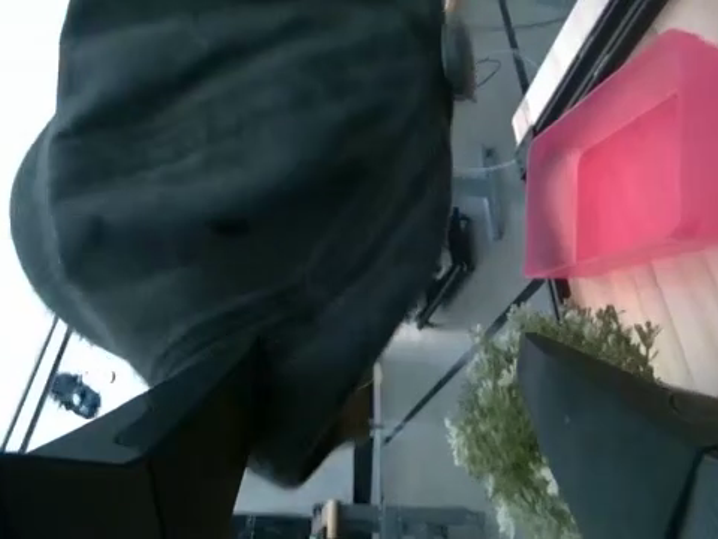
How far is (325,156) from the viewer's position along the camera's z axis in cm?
11.3

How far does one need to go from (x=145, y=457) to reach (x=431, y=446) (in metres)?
3.678

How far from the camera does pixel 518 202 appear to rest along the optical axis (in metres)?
2.698

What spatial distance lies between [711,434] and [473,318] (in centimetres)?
310.9

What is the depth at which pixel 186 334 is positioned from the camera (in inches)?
4.24

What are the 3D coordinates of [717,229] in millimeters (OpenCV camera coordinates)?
(289, -32, 393)

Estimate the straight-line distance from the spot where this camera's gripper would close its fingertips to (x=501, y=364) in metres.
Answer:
0.280

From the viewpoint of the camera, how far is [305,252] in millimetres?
112

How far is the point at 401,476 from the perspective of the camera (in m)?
4.060

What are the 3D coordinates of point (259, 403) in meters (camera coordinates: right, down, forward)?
(-0.022, 0.030, 0.106)

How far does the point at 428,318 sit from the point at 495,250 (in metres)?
1.079

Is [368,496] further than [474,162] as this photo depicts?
Yes

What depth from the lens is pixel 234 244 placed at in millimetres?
111

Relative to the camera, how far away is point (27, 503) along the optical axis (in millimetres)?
39

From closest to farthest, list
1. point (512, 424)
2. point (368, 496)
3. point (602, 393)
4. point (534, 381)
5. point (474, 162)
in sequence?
point (602, 393), point (534, 381), point (512, 424), point (474, 162), point (368, 496)

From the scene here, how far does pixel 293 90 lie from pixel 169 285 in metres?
0.054

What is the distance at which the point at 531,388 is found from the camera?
10.0cm

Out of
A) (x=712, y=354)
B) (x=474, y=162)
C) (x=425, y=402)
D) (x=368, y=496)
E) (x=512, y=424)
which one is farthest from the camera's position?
(x=368, y=496)

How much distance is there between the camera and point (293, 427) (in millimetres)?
107

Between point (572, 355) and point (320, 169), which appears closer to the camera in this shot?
point (572, 355)

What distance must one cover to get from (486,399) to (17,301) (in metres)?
4.062

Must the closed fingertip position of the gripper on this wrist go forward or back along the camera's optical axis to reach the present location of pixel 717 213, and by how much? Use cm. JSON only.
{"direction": "forward", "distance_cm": 28.3}

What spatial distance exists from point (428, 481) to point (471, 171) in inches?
85.52

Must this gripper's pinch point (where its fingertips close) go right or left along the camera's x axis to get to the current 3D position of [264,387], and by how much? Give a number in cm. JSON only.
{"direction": "left", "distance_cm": 2.9}

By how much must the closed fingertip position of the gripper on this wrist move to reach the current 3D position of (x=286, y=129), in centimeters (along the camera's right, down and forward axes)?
(-2.5, -5.3, 0.3)

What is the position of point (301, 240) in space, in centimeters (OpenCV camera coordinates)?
(-1.3, -0.7, 11.2)

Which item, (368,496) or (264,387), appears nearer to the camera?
(264,387)
